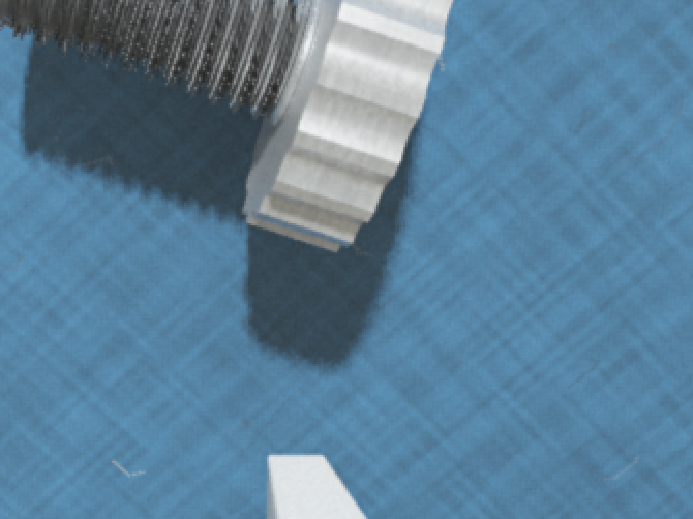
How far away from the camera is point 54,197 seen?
20.1 centimetres

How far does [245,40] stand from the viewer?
0.165 m

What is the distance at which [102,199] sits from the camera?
20.2cm

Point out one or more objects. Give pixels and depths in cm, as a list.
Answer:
- bolt (269, 48): 16.5 cm

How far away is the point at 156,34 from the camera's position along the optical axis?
0.163 meters

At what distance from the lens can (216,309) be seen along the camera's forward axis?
21.0 cm

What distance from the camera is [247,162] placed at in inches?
7.94
